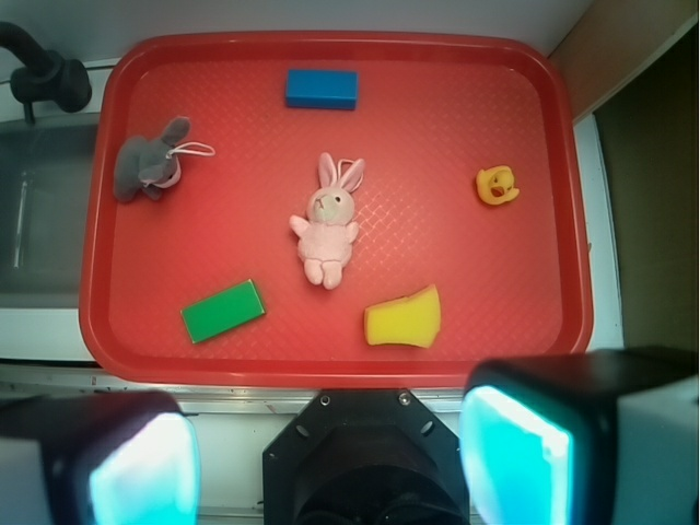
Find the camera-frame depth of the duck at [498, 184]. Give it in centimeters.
28.1 cm from the camera.

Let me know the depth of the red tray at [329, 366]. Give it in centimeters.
Roughly 27.2 cm from the viewpoint.

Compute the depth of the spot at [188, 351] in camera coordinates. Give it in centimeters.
Roughly 27.9 cm from the viewpoint.

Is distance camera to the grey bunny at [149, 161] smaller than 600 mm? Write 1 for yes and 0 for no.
1

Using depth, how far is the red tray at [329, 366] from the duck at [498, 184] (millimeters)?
About 194 mm.

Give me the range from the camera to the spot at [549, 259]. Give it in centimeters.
Estimated at 29.6 cm.

